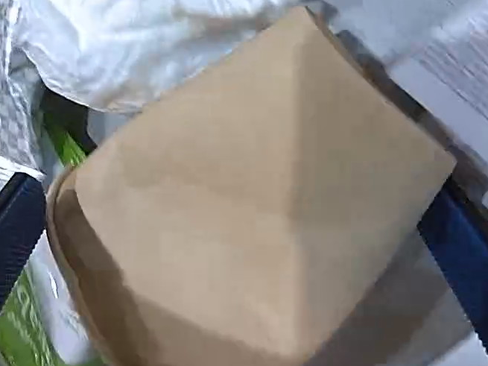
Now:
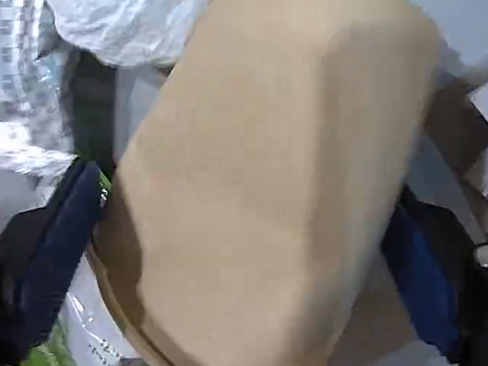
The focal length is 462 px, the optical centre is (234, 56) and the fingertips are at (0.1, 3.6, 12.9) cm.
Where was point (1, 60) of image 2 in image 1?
out of view
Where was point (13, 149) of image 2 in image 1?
out of view
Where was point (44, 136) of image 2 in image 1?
[14, 149]
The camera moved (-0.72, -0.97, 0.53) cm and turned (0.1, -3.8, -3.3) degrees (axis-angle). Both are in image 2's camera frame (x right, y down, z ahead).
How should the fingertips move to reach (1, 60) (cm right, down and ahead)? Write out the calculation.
Same point in image 1: out of view, so can't triangulate
Estimated depth ~ 14.4 cm
Right of the camera ~ -8.0 cm
Down from the camera ~ 0.1 cm
From the fingertips = (right, down, depth) - fingertips = (-8.0, 0.1, 14.4) - (0.1, 3.6, 12.9) = (-8.1, -3.5, 1.5) cm
Is that point where the fingertips would close? no
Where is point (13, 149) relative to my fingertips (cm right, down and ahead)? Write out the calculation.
Same point in image 1: out of view, so can't triangulate
Estimated depth ~ 14.2 cm
Right of the camera ~ -7.6 cm
Down from the camera ~ 3.2 cm
From the fingertips = (right, down, depth) - fingertips = (-7.6, 3.2, 14.2) - (0.1, 3.6, 12.9) = (-7.7, -0.4, 1.3) cm
Is that point where the fingertips would close? no
